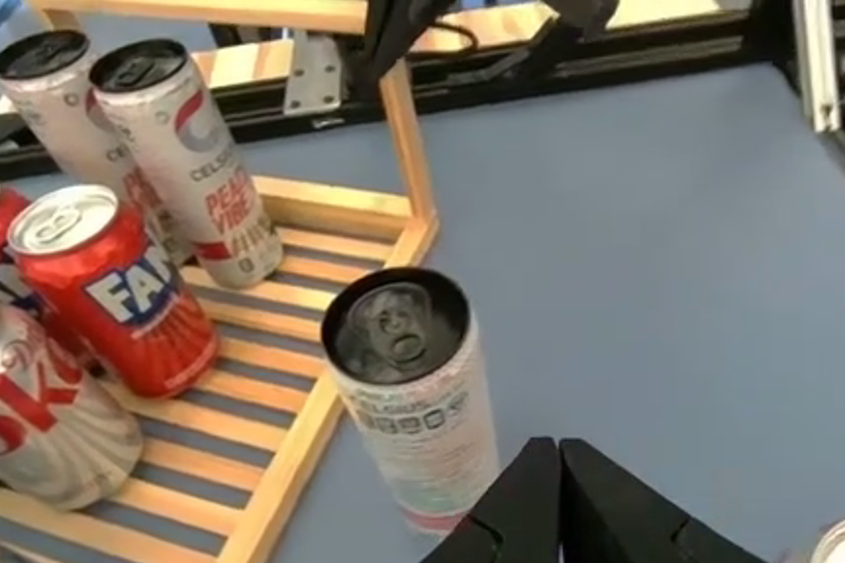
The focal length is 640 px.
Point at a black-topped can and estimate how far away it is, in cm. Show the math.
Position in the image: (400, 338)
Endpoints: (357, 424), (482, 372)
Span in pixels = sqrt((482 - 357)^2 + (424 - 372)^2) = 135 px
Real span ≈ 4.9 cm
Distance from the camera = focal length * real span / span in pixels = 640 * 4.9 / 135 = 23.2 cm
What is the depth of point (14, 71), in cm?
34.2
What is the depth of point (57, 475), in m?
0.313
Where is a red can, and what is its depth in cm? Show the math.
Position in the image: (104, 277)
Endpoints: (76, 328), (158, 249)
Span in pixels = sqrt((158 - 76)^2 + (328 - 249)^2) = 114 px
Real span ≈ 5.8 cm
Distance from the camera = focal length * real span / span in pixels = 640 * 5.8 / 114 = 32.6 cm
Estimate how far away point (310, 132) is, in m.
0.555
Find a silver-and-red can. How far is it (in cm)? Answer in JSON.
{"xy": [151, 93], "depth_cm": 32.8}
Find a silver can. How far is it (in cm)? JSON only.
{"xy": [44, 63], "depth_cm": 34.3}
